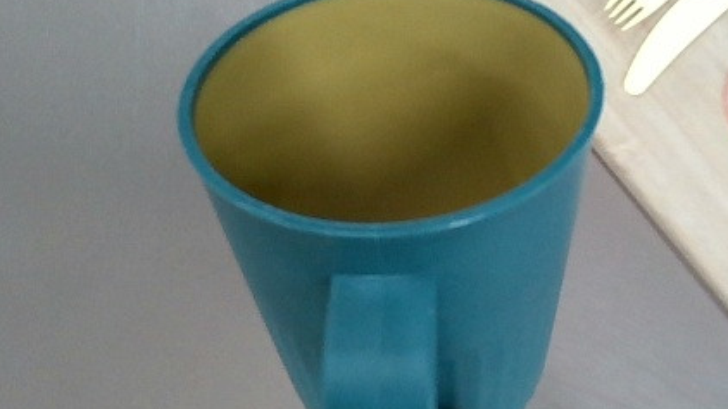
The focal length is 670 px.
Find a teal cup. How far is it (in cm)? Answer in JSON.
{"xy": [385, 130], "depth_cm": 17.2}
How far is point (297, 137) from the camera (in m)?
0.165
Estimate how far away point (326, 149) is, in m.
0.172
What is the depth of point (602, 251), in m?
0.398
